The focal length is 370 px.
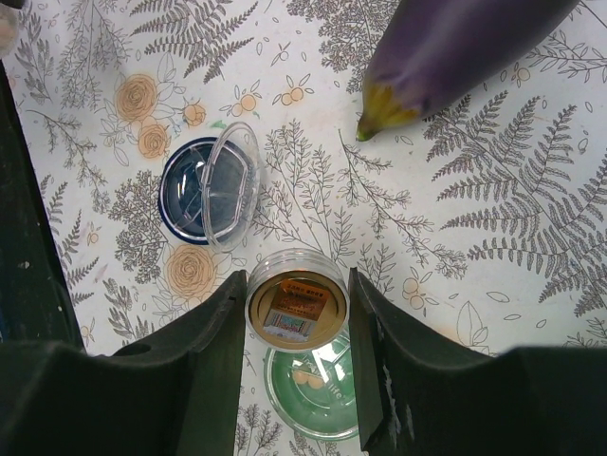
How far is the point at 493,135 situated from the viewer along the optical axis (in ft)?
0.73

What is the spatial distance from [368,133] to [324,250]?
0.08 meters

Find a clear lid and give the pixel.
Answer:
(235, 180)

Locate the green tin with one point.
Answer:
(318,399)

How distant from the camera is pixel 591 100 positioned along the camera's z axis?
8.32 inches

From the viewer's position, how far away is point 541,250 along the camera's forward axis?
0.21m

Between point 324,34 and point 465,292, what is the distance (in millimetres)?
195

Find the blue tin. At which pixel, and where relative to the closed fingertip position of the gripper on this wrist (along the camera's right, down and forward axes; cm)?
(190, 186), offset (-8.0, -5.1, 11.6)

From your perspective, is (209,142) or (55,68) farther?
(55,68)

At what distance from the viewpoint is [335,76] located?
0.831 feet

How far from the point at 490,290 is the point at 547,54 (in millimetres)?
144

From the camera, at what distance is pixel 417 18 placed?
0.19 m

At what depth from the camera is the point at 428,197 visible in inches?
9.07

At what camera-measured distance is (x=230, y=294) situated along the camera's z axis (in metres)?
0.12

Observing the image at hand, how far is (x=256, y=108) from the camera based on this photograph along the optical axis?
266 millimetres

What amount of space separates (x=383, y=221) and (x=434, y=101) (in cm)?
7.6

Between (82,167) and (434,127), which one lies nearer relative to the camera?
(434,127)

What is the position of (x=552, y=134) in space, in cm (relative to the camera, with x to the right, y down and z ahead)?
(14.5, -5.7, 21.5)

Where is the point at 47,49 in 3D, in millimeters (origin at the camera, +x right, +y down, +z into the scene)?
(-226, -160, 325)

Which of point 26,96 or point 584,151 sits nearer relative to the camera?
point 584,151
